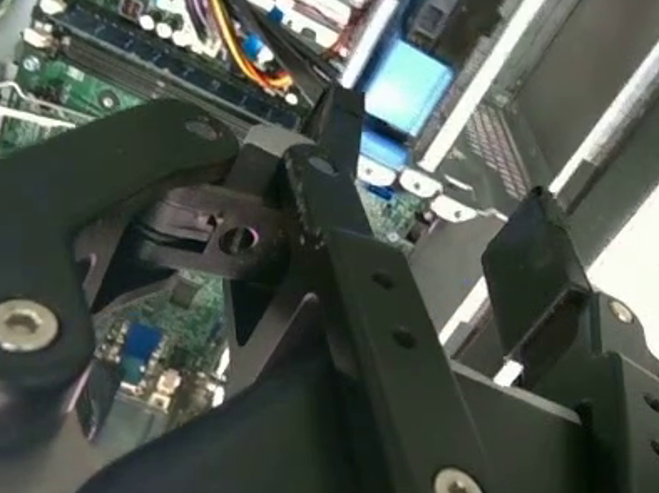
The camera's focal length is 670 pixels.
How far off is the surface at (127, 25) from whoever took this picture? No need to be exact.
about 35 centimetres
Find the distance between the surface at (96, 132) and the camera. No need to be exact.
about 10 centimetres
does the surface at (321, 216) exceed 20 centimetres in distance from the camera
no
For this image, determine the depth of the surface at (388, 206). No need to be exact.
about 40 centimetres
How much more distant from the viewpoint is the surface at (189, 365) than the surface at (25, 487)? No need to be exact.
about 41 centimetres
